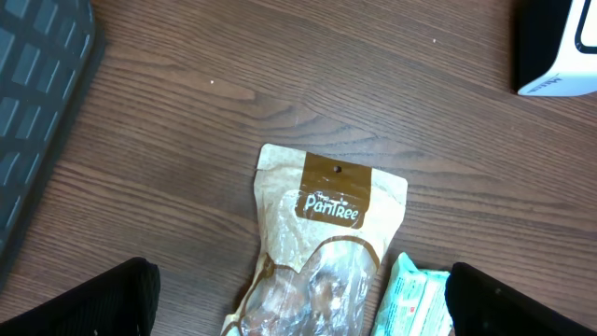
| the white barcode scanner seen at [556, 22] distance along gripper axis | 0.240 m. |
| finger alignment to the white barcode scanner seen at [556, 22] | Right by 0.239 m and up by 0.071 m. |
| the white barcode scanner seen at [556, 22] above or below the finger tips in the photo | Above. |
